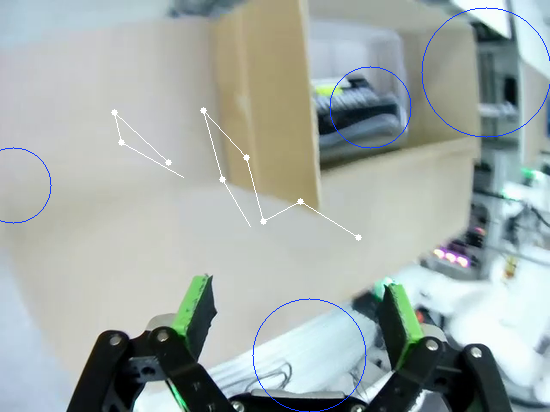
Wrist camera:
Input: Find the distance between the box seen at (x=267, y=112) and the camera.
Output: 32.8 cm
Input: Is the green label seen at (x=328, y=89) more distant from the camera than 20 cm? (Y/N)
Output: Y
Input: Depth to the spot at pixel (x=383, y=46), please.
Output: 51.9 cm
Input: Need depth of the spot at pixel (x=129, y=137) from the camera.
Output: 39.1 cm
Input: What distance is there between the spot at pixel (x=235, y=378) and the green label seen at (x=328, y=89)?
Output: 72.6 cm
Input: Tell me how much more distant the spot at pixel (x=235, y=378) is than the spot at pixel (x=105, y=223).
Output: 34.6 cm
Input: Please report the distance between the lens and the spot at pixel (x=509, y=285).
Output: 158.4 cm
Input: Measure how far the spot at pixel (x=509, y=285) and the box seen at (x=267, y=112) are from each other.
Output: 207.0 cm
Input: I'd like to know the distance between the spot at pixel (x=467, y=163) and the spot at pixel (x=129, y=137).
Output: 93.4 cm
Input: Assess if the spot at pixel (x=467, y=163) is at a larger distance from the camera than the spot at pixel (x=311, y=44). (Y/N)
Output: Y
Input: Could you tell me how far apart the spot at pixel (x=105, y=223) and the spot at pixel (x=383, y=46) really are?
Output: 57.5 cm
